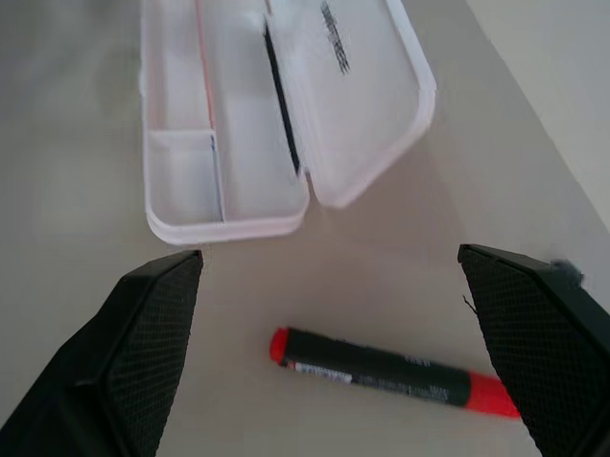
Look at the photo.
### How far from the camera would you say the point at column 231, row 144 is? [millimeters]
Its depth is about 236 millimeters.

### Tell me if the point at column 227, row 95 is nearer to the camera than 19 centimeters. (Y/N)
N

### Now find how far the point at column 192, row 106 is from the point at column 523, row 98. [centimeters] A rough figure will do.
Somewhere around 26 centimeters.

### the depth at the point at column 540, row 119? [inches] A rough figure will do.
The point at column 540, row 119 sits about 12 inches away.

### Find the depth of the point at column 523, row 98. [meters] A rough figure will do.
0.30 meters or so.

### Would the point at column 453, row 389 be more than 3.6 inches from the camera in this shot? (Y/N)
Y

